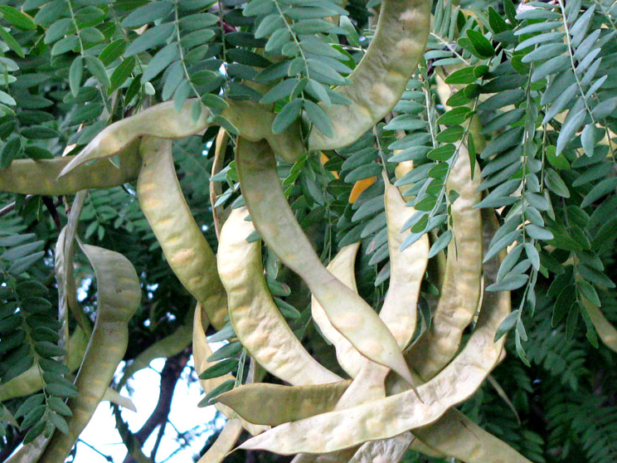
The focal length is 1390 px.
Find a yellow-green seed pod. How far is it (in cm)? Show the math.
Location: (178, 228)
Edge pixels: (143, 141), (221, 327)
Apparent size = sqrt((221 - 143)**2 + (327 - 141)**2) = 202 px
True size ~ 10.8 cm
Depth = focal length * true size / apparent size = 1390 * 10.8 / 202 = 74.3 cm
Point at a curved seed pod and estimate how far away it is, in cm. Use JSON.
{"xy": [60, 443], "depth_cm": 80.8}
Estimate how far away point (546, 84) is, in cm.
76.0
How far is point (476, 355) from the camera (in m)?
0.731
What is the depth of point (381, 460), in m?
0.736
